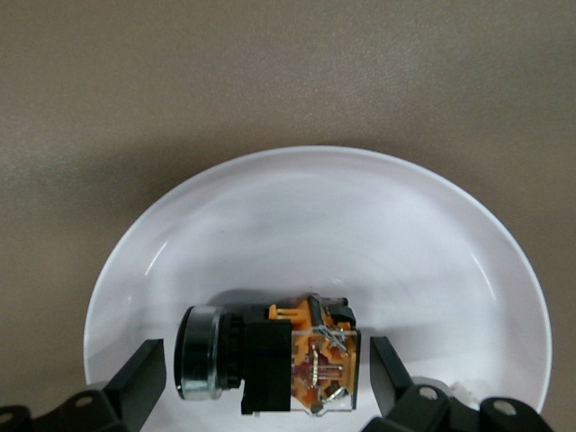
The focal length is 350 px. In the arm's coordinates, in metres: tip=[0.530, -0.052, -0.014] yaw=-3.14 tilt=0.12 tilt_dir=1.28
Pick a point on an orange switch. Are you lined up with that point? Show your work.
Orange switch: at (270, 360)
Going straight down, the gripper lands at: (267, 344)
Offset right in the image ≈ 0.005 m
Offset up in the image ≈ 0.016 m (measured parallel to the ground, though from here the point appears below the landing spot)
Image right, in the arm's axes = (cos(yaw), sin(yaw)) = (cos(-3.14), sin(-3.14)) = (-1.000, -0.002)
Image up, in the arm's axes = (-sin(yaw), cos(yaw)) = (0.002, -1.000)
Move = offset right × image right + offset up × image up = 0.005 × (-1.000, -0.002) + 0.016 × (0.002, -1.000) = (-0.005, -0.016) m
New position = tip + move = (0.530, -0.052) + (-0.005, -0.016) = (0.525, -0.068) m
Length of the move = √((-0.005)² + (-0.016)²) = 0.017 m
Lined up (within 0.02 m)? 0.017 < 0.02, so yes
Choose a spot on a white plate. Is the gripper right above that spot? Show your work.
White plate: at (315, 226)
Going straight down, the gripper lands at: (267, 344)
Offset right in the image ≈ 0.022 m
Offset up in the image ≈ 0.059 m
Image right, in the arm's axes = (cos(yaw), sin(yaw)) = (cos(-3.14), sin(-3.14)) = (-1.000, -0.002)
Image up, in the arm's axes = (-sin(yaw), cos(yaw)) = (0.002, -1.000)
Move = offset right × image right + offset up × image up = 0.022 × (-1.000, -0.002) + 0.059 × (0.002, -1.000) = (-0.022, -0.059) m
New position = tip + move = (0.530, -0.052) + (-0.022, -0.059) = (0.508, -0.111) m
Length of the move = √((-0.022)² + (-0.059)²) = 0.063 m
Lined up (within 0.02 m)? 0.063 ≥ 0.02, so no
